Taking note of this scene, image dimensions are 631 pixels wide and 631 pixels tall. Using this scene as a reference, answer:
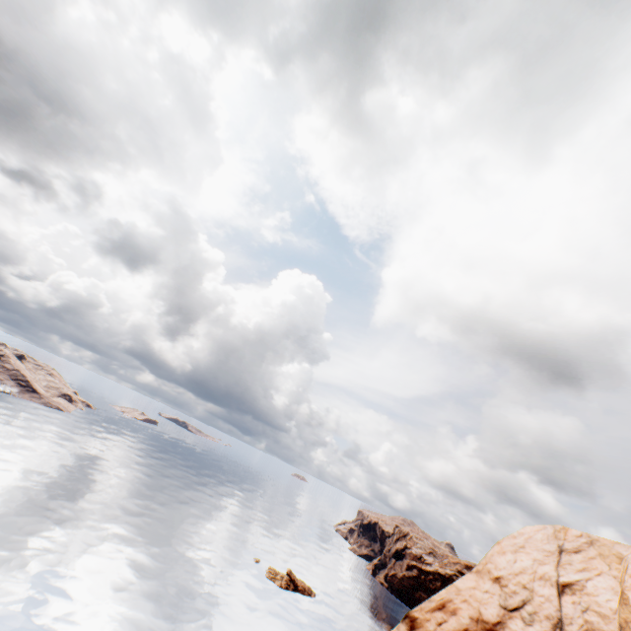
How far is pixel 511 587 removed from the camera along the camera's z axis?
35469 mm

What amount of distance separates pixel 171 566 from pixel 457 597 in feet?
133

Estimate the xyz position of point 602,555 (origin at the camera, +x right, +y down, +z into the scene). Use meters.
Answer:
(29.41, 24.56, 32.28)

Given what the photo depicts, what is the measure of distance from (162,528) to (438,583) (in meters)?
65.0

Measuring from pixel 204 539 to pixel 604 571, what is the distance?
63165mm

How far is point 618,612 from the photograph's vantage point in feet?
85.1

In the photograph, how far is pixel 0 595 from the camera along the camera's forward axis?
29688mm

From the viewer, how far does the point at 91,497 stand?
58281 millimetres

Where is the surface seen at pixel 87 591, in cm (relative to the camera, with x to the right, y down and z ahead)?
(-2550, 3079, 3525)

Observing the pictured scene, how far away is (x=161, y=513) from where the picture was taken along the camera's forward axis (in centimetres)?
6612

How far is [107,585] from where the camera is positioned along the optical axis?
37.7 metres

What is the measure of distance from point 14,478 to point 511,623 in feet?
238

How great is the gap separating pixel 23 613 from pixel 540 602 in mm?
49839

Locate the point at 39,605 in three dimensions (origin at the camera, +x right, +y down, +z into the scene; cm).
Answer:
(-2664, 2807, 3050)

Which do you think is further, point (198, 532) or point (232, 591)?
point (198, 532)

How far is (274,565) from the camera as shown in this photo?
66875 mm

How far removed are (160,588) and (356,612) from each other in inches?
1665

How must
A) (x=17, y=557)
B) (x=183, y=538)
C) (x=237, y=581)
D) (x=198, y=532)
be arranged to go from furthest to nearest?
(x=198, y=532), (x=183, y=538), (x=237, y=581), (x=17, y=557)

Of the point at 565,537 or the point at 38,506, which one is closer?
the point at 565,537

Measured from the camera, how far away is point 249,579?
5575 cm

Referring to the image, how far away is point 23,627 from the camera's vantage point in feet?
90.5

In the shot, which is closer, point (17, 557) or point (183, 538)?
point (17, 557)

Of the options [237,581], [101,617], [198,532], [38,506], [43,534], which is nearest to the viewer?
[101,617]
